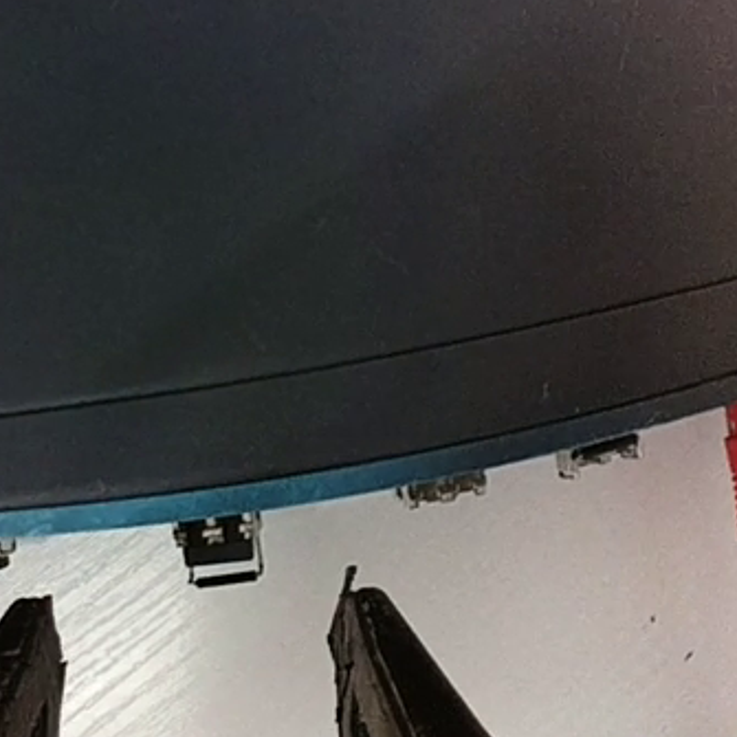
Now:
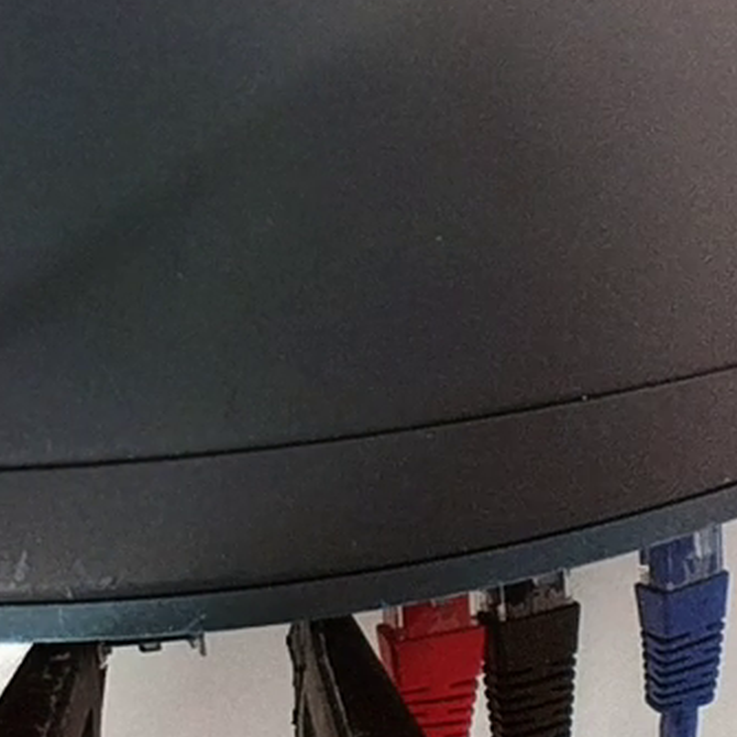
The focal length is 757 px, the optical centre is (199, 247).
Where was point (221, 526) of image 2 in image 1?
[662, 348]
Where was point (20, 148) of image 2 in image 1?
[493, 111]
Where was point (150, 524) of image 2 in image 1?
[623, 351]
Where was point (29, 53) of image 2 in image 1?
[479, 46]
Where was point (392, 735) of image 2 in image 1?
on the gripper
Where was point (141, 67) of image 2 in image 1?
[555, 54]
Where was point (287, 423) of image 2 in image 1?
[688, 276]
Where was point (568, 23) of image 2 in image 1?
out of view
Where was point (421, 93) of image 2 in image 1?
[718, 64]
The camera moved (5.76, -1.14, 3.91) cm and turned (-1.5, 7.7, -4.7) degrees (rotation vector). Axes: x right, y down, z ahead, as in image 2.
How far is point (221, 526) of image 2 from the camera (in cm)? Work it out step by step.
Match in image 1: (662, 348)
Lens distortion: too large to triangulate
Depth by eye ≈ 7.9 cm
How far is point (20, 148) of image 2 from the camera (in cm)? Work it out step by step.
Match in image 1: (493, 111)
Lens distortion: too large to triangulate
Depth by eye ≈ 9.0 cm
